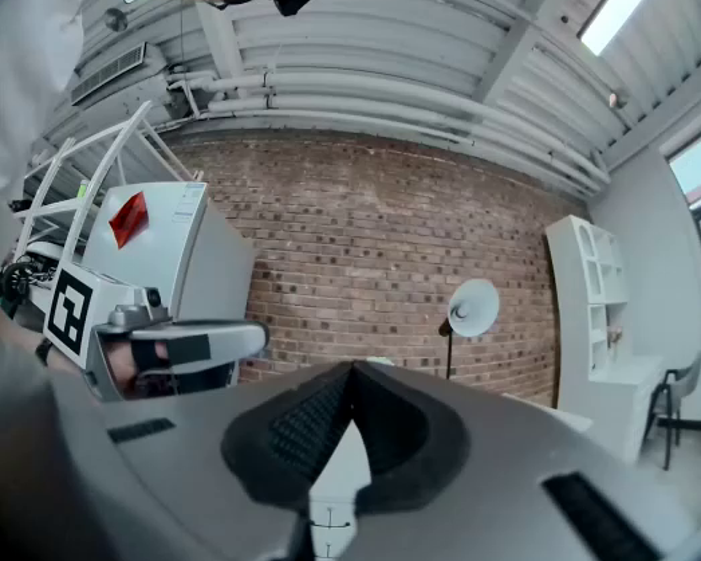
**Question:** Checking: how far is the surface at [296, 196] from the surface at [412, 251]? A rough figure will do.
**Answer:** approx 31 inches

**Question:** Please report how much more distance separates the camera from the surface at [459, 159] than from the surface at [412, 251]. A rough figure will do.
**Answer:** My estimate is 8 inches.

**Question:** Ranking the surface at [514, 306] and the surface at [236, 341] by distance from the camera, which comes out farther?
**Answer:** Farther: the surface at [514, 306]

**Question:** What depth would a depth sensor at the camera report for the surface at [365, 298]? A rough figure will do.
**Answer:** Looks like 43 inches.

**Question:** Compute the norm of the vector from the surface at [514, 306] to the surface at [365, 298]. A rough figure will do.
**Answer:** Roughly 40 inches.

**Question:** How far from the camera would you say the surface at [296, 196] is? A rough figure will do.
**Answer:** Maybe 46 inches.

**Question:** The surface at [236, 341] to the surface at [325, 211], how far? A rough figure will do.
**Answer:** ~44 inches

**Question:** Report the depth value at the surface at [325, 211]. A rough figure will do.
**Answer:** Approximately 45 inches.

